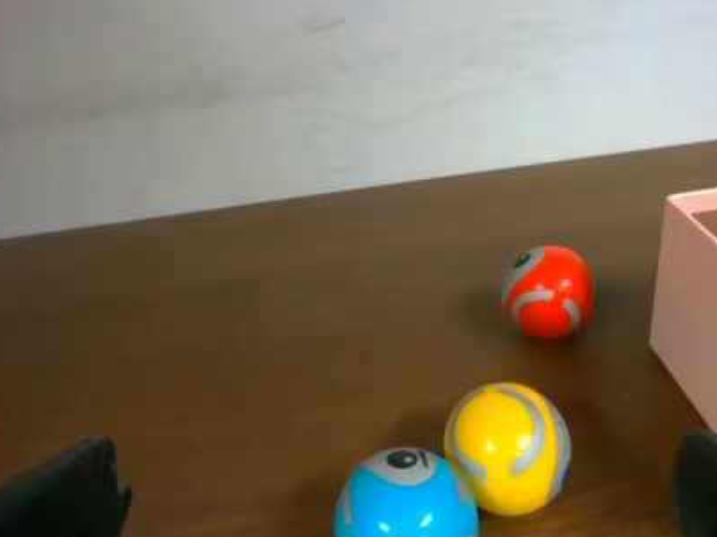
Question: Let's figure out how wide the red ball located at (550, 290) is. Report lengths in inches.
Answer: 2

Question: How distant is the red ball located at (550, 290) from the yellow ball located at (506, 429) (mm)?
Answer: 121

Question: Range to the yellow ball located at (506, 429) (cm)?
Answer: 25

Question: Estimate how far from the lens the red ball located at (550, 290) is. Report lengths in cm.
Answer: 35

